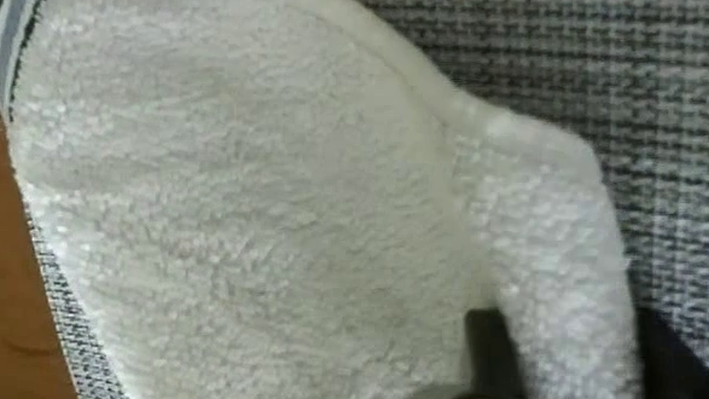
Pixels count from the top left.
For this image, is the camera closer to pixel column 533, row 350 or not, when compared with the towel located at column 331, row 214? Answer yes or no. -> Yes
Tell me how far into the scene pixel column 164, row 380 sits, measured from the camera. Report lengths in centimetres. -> 19.2 centimetres from the camera.
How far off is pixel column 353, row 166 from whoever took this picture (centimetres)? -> 17.2 centimetres or so.
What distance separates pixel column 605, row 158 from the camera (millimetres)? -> The depth is 160 millimetres.
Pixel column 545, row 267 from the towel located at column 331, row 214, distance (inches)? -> About 1.9 inches apart.
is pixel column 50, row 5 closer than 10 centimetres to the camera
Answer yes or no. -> No
